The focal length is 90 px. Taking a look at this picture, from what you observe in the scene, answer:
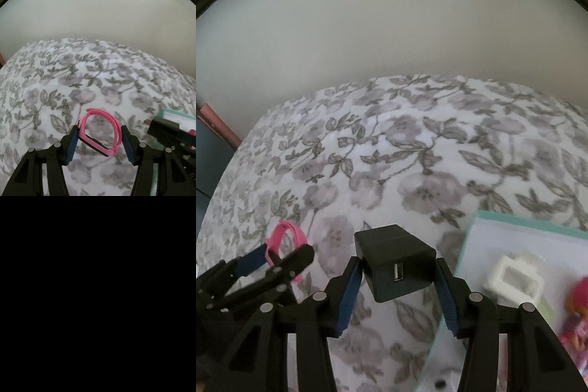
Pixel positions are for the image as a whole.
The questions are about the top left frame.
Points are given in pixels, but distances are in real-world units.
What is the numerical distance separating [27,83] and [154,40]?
0.581m

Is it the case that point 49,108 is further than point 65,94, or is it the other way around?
point 65,94

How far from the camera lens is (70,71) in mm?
280

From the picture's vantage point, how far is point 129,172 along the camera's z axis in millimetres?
144

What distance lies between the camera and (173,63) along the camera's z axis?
369 mm

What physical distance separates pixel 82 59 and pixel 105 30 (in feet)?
0.745

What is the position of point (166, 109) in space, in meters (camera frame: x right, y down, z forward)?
(0.180, 0.027, 0.194)

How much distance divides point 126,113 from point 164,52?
1.399 ft

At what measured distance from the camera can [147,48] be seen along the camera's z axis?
1.250ft

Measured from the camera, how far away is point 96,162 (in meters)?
0.157

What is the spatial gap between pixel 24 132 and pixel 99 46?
42.3 centimetres

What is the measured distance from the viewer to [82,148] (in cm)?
17.2

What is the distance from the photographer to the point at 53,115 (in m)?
0.206

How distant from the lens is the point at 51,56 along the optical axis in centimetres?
33.1

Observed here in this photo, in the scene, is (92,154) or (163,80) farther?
(163,80)

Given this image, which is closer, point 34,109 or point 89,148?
point 89,148

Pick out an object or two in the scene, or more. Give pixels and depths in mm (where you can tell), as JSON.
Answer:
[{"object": "floral bedspread", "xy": [84, 78], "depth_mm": 265}, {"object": "cream wall", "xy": [99, 22]}, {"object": "pink wristband", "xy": [97, 119], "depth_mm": 207}]

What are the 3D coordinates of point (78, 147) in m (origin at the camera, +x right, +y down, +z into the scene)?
(-0.043, 0.103, 0.173)
